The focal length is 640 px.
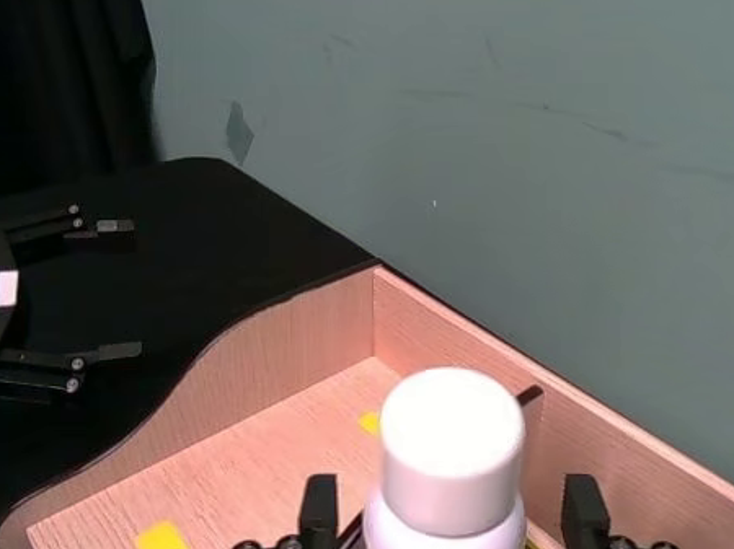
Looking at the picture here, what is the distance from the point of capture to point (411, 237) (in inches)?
22.03

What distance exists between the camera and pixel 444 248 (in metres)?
0.526

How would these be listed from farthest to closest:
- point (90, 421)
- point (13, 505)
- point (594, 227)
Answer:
point (90, 421) > point (594, 227) > point (13, 505)

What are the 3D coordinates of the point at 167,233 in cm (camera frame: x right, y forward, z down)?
(-19.5, 65.1, -4.0)

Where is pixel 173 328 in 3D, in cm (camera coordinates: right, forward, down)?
(-14.9, 51.2, 4.2)

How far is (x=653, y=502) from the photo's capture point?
8.48 inches

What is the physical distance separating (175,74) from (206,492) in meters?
0.709

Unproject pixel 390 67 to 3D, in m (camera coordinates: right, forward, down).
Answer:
(0.019, 0.507, -0.162)

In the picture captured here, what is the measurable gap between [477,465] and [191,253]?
0.517 metres

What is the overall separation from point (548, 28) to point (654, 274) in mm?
160

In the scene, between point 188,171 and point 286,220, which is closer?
point 286,220

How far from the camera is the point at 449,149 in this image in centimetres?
48.3

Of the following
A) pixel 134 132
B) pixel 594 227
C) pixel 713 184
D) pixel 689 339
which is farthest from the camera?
pixel 134 132

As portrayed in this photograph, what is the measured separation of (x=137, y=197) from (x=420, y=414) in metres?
0.645

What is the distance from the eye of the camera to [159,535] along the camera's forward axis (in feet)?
0.820

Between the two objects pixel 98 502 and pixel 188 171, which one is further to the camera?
pixel 188 171

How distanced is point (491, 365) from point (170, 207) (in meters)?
0.520

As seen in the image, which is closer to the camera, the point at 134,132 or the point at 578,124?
the point at 578,124

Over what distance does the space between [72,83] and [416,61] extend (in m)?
0.565

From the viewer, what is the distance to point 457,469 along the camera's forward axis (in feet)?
0.456

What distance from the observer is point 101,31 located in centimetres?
85.5

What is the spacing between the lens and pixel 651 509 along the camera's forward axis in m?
0.217

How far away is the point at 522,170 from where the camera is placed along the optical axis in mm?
430
